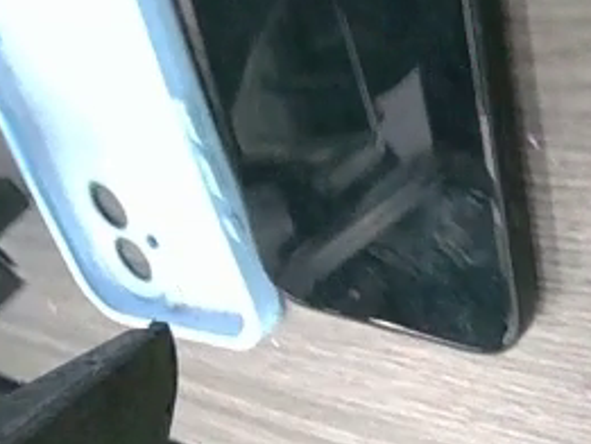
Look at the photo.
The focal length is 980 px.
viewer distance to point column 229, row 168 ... 234 mm.
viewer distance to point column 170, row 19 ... 226 mm.
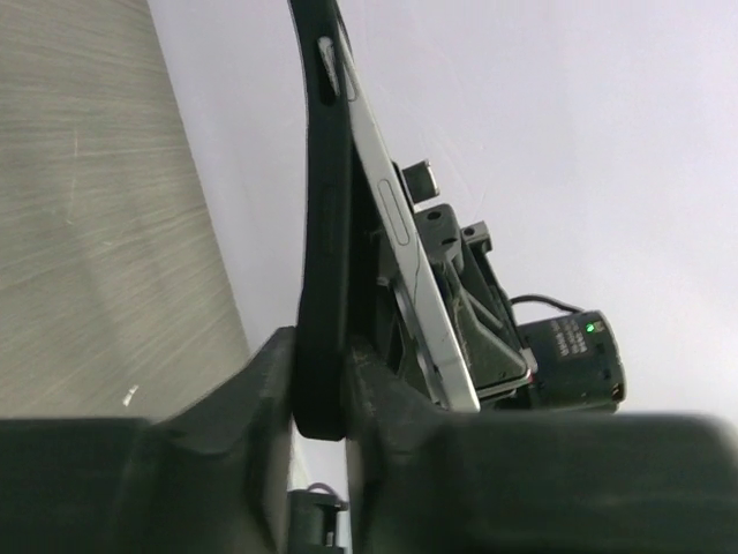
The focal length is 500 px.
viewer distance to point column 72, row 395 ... 377 mm.
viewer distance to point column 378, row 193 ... 131 mm.
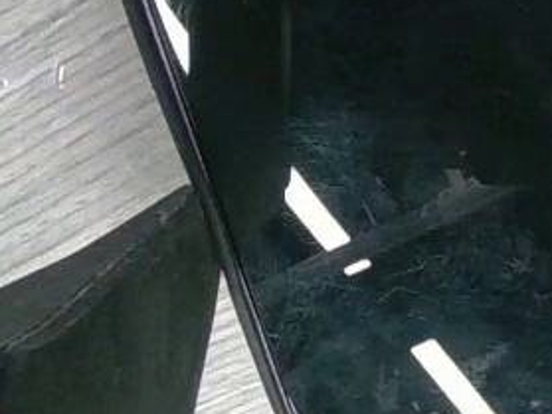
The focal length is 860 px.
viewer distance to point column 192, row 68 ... 128 mm.
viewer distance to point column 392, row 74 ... 120 mm.
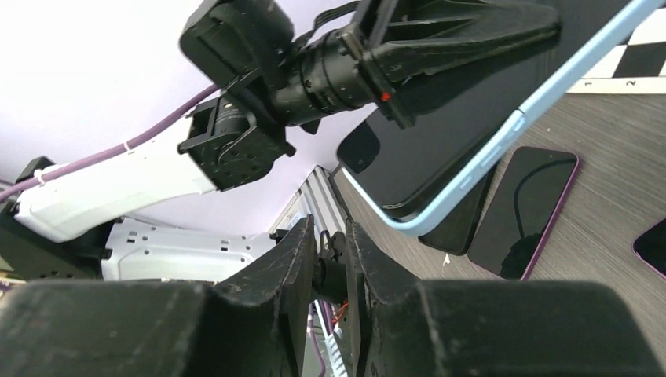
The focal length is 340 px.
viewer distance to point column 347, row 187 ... 653 mm.
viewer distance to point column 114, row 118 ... 595 mm.
